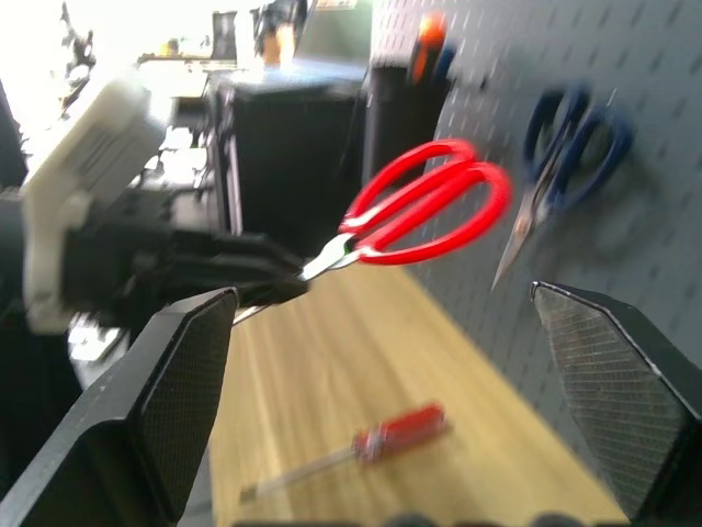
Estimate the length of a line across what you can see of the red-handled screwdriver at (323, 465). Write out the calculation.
Physical span ≈ 17.3 cm
Edge pixels: (240, 501), (444, 414)
Span in the image = √((444 - 240)² + (501 - 414)²) = 222 px
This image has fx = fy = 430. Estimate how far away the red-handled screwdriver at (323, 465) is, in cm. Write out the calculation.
Depth = focal length · physical span / span in the image = 430 · 17.3 / 222 = 33.5 cm
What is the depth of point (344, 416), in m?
0.379
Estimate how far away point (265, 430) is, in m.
0.366
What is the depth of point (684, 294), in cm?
25.0
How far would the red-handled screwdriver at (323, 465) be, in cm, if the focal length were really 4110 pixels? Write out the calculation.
Depth = focal length · physical span / span in the image = 4110 · 17.3 / 222 = 320.3 cm
